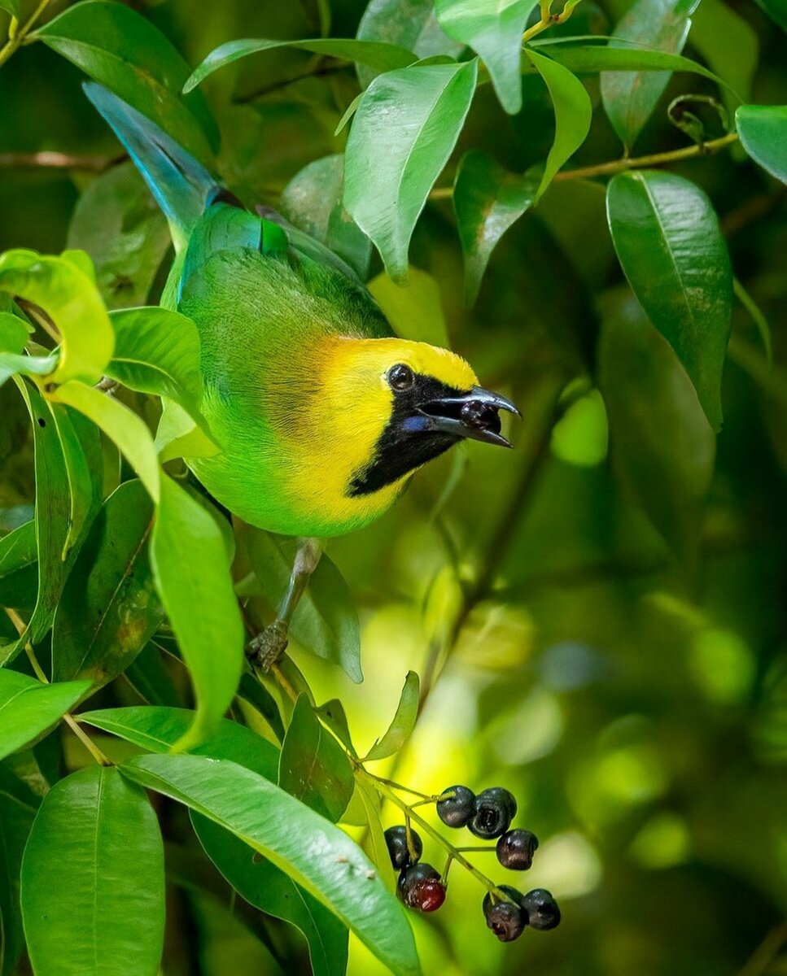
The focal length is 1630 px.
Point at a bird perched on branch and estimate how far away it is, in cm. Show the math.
Position in the image: (295, 364)
Edges: (92, 83), (389, 504)
Apparent span = sqrt((389 - 92)**2 + (504 - 83)**2) = 515 px
True span ~ 11.2 cm
Depth = focal length * true span / apparent span = 1630 * 11.2 / 515 = 35.4 cm
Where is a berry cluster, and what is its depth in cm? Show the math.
Position in the image: (508, 852)
Edges: (408, 821), (558, 917)
Apparent span = sqrt((558 - 408)**2 + (917 - 821)**2) = 178 px
True span ~ 3.5 cm
Depth = focal length * true span / apparent span = 1630 * 3.5 / 178 = 32.1 cm
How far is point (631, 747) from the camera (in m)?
0.49
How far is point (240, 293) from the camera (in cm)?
35.8
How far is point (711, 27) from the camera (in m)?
0.37
